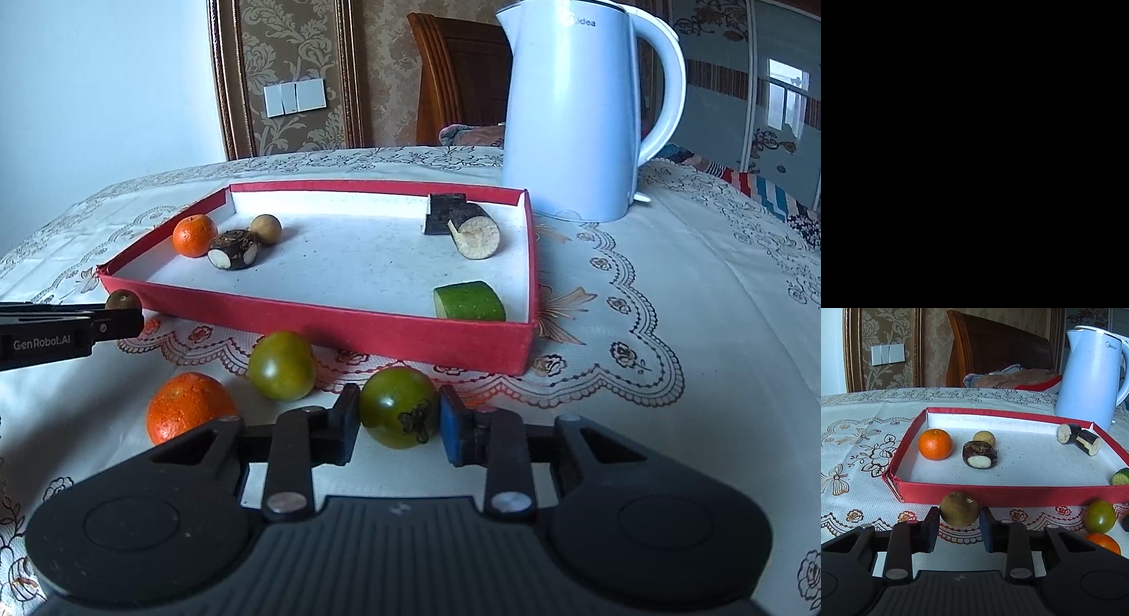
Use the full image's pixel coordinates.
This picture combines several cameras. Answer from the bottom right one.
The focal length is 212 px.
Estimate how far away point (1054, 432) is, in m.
0.352
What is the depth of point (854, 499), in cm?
20.0
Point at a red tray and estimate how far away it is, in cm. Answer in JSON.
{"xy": [1020, 494], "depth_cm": 18.8}
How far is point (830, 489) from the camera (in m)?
0.209
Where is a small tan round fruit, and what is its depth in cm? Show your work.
Pixel: (984, 437)
Opposite edges: (975, 433), (995, 440)
Size in the image = sqrt((995 - 975)^2 + (440 - 433)^2) = 21 px
Actual size: about 2.9 cm
Depth = focal length * actual size / size in the image = 212 * 2.9 / 21 = 29.3 cm
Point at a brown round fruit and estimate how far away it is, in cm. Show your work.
Pixel: (959, 508)
Opposite edges: (942, 499), (975, 521)
Size in the image = sqrt((975 - 942)^2 + (521 - 499)^2) = 40 px
Actual size: about 2.9 cm
Depth = focal length * actual size / size in the image = 212 * 2.9 / 40 = 15.4 cm
